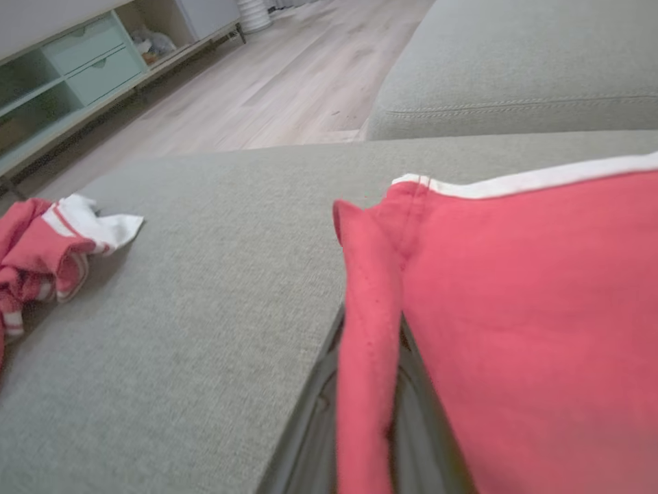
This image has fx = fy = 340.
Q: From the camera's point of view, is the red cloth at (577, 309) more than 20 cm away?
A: Nope
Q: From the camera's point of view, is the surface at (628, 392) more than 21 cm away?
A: Nope
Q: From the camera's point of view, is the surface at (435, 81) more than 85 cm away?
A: Nope
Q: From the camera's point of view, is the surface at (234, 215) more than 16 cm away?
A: Yep
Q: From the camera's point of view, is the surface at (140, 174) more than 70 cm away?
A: Nope
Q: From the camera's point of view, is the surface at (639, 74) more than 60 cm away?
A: Nope
